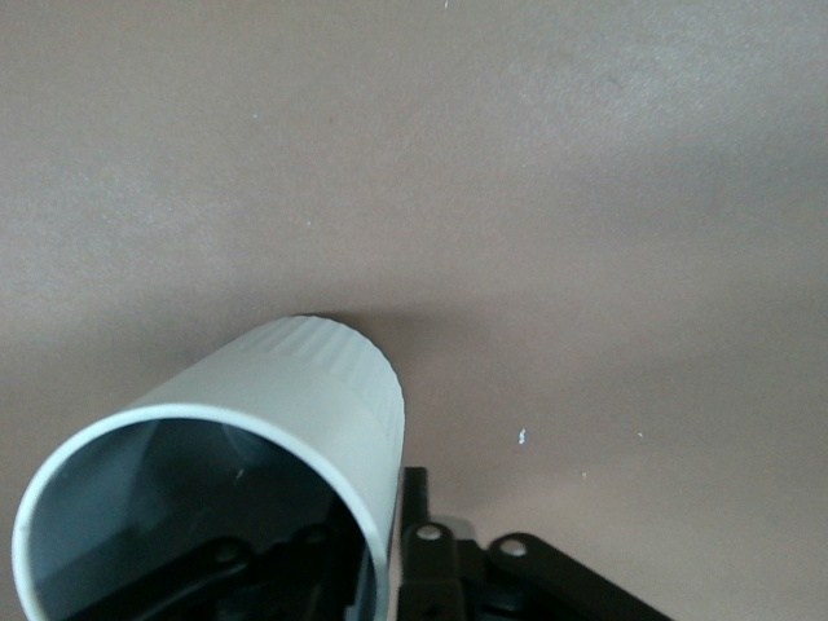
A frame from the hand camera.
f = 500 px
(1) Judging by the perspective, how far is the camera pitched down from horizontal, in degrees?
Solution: 78
